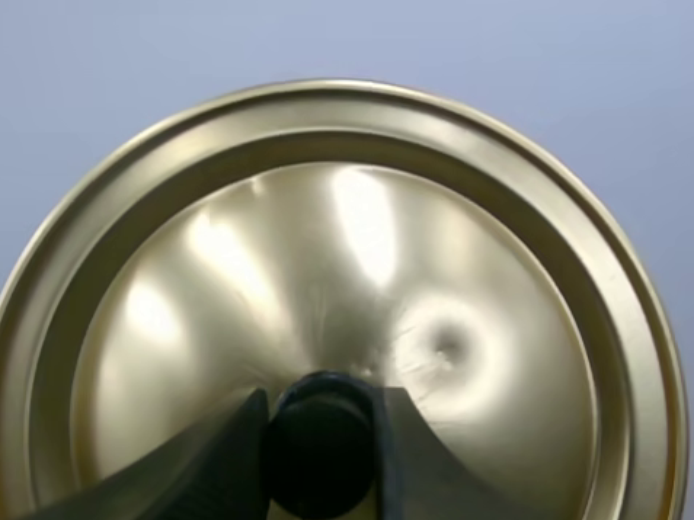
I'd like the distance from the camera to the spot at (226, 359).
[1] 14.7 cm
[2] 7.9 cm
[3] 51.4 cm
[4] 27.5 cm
[1] 14.7 cm
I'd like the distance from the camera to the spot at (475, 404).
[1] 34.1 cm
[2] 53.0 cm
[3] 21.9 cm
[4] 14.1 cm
[4] 14.1 cm
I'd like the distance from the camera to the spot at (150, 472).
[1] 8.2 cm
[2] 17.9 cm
[1] 8.2 cm
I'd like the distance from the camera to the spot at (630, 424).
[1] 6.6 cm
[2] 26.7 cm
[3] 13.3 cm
[3] 13.3 cm
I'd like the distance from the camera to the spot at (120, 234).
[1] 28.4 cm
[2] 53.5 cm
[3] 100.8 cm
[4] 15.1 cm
[4] 15.1 cm
